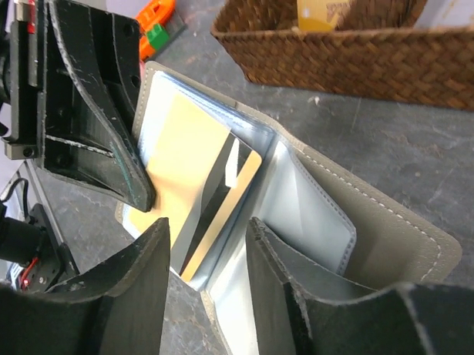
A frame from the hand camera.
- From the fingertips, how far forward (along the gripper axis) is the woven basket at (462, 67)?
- 10.6 centimetres.
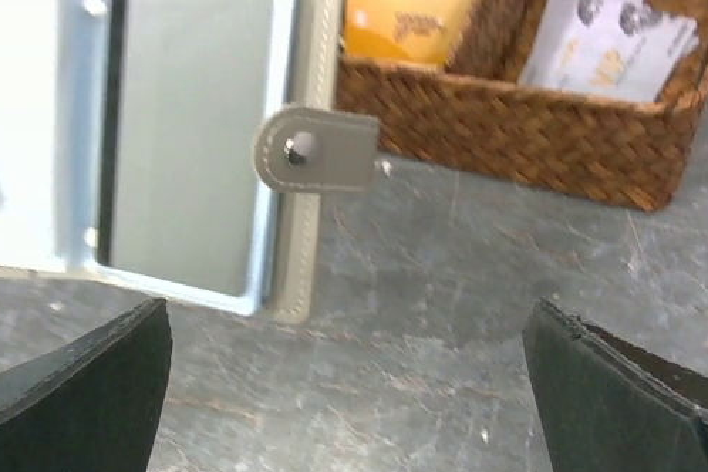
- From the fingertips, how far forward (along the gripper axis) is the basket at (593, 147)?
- 12.6 centimetres.
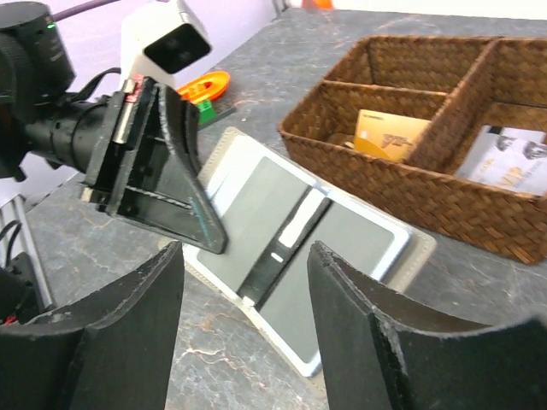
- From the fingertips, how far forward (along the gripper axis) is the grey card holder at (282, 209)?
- 6.6 centimetres.
